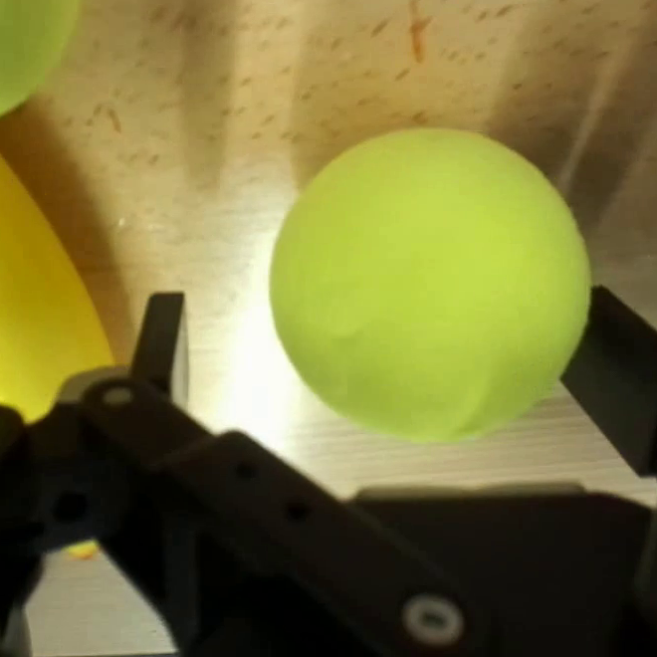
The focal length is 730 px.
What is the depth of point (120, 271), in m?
0.188
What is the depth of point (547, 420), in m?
0.200
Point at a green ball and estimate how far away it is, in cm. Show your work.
Location: (433, 265)
Edge pixels: (291, 210), (569, 357)
Apparent size = √((569 - 291)² + (357 - 210)²) = 314 px
Real size ≈ 5.4 cm
Depth = focal length · real size / apparent size = 730 · 5.4 / 314 = 12.6 cm
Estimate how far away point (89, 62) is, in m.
0.160
